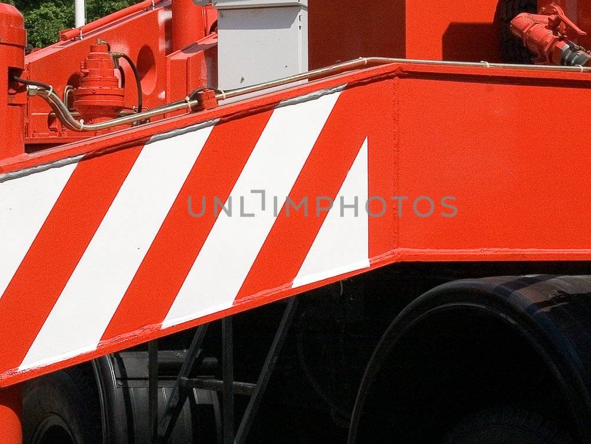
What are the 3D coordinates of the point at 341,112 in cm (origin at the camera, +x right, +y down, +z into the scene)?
(10, -25, 267)

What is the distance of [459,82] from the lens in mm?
2651

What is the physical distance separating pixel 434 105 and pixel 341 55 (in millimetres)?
1707

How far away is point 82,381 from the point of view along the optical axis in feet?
14.3

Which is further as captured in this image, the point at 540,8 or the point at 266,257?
the point at 540,8

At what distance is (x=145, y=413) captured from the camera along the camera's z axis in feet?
13.7

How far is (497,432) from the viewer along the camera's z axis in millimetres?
2630

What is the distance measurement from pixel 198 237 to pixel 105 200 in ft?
0.74

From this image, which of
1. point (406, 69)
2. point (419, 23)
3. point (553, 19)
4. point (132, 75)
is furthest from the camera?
point (132, 75)

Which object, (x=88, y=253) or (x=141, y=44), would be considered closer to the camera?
(x=88, y=253)

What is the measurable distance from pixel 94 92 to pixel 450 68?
2967mm

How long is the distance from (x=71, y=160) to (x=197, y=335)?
1.51 metres

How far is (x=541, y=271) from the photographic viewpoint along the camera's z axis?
10.0 ft

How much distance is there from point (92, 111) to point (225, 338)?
6.29 ft

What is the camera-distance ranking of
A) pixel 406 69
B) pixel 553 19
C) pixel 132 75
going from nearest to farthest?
1. pixel 406 69
2. pixel 553 19
3. pixel 132 75

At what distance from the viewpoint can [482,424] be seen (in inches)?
106

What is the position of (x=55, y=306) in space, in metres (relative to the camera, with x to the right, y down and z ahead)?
(-0.54, 0.19, 2.71)

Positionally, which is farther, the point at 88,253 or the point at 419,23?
the point at 419,23

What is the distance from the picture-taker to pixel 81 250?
2.70 metres

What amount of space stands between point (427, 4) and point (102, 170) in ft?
5.64

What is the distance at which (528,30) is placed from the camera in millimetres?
3412

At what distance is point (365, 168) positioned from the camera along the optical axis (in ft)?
8.76

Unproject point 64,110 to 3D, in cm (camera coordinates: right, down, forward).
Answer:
(-56, -27, 288)
